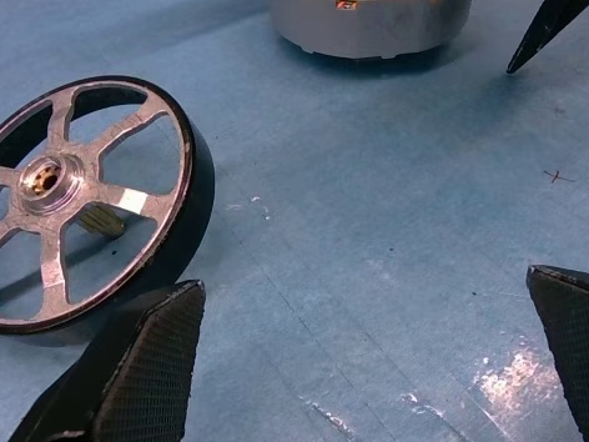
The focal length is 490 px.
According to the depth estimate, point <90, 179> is 14.3 centimetres from the camera.
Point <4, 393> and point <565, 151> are 19.9 centimetres apart.
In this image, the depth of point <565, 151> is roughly 17.8 centimetres.
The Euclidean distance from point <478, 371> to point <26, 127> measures 16.5 centimetres.
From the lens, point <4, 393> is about 13.5 centimetres away.
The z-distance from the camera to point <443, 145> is 18.5 centimetres.
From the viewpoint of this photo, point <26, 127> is 17.3 centimetres away.
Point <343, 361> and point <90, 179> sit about 8.8 centimetres from each other.
